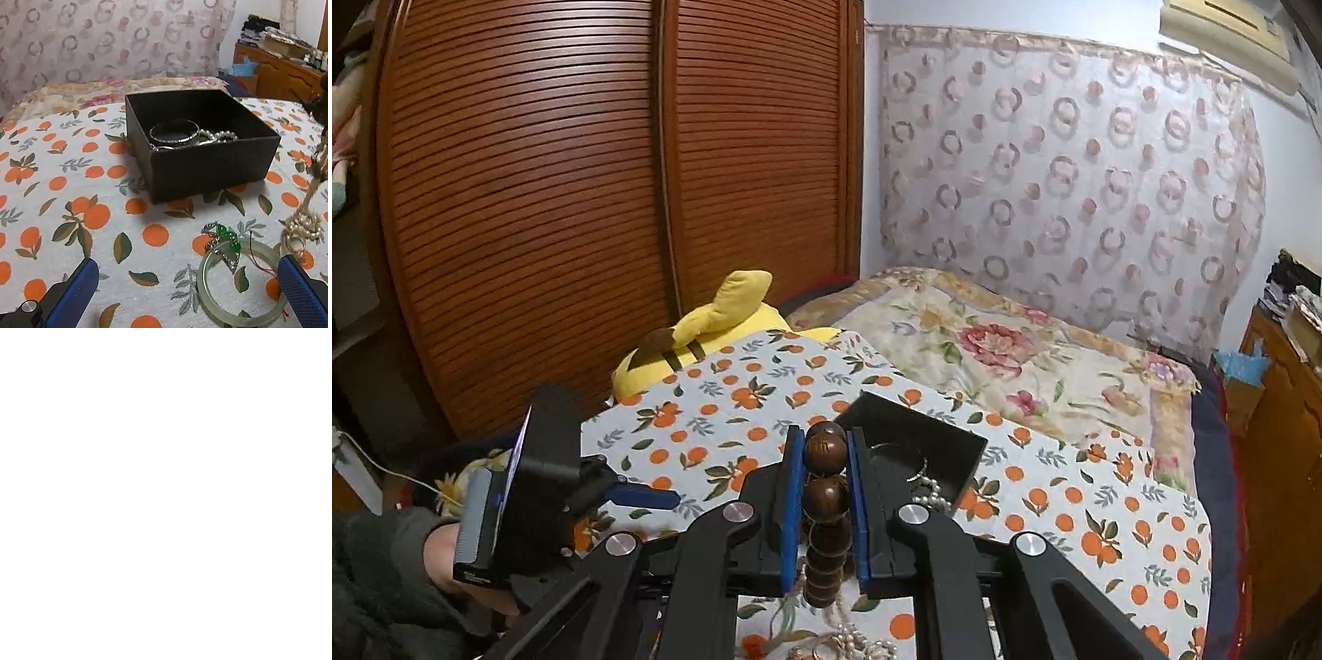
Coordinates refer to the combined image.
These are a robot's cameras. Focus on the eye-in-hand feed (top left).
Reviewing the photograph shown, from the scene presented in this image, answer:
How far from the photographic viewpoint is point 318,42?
1.436 metres

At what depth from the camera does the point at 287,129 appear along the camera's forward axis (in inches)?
13.33

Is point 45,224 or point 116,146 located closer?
point 45,224

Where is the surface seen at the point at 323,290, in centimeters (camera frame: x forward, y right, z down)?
(6.2, 6.3, 4.9)

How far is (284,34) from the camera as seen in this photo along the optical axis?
1.417m

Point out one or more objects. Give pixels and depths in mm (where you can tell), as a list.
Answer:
- orange-print cloth (43, 202): 195 mm
- pale green jade bangle (242, 315)
- square black box (214, 170): 193 mm

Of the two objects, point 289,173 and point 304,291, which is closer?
point 304,291

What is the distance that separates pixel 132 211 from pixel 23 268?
109 millimetres

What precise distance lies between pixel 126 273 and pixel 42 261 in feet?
0.235

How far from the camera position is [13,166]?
24.1 cm

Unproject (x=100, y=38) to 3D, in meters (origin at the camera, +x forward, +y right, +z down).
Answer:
(1.708, -0.581, -1.127)

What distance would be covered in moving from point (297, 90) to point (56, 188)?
1715 millimetres

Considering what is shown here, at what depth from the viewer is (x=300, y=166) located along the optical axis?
254 millimetres

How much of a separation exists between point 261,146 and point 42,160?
247 mm

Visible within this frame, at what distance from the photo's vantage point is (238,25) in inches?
74.65

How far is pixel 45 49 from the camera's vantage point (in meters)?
1.596

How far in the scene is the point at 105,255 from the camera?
155mm

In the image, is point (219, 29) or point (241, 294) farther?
point (219, 29)
